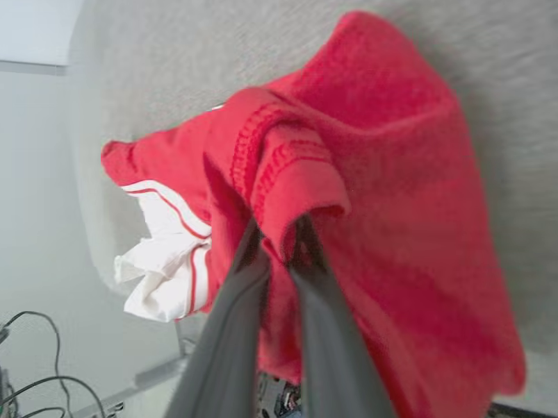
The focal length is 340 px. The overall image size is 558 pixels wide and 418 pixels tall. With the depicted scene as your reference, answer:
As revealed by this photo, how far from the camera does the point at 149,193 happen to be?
1.063ft

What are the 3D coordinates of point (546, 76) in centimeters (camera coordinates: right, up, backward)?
(9.0, 4.5, -11.1)

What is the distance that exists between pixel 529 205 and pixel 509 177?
0.040ft

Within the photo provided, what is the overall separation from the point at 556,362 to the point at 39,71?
1244mm

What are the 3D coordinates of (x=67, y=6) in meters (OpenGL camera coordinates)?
(-0.468, 0.448, -0.722)

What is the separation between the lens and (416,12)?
0.445ft

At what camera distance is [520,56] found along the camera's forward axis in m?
0.114

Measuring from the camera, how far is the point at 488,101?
124 millimetres

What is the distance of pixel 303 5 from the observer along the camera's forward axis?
18.0cm

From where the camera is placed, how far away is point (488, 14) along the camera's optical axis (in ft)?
0.387

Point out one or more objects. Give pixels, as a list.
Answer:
- shirt (403, 185)

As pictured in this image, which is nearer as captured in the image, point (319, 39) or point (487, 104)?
point (487, 104)

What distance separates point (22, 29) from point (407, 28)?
3.235ft

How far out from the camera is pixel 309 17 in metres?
0.178

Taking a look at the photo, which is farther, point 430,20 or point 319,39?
point 319,39

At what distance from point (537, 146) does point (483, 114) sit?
2.1 cm

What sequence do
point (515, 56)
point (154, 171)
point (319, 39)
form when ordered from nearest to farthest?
point (515, 56) < point (319, 39) < point (154, 171)

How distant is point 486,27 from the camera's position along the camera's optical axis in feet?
0.392
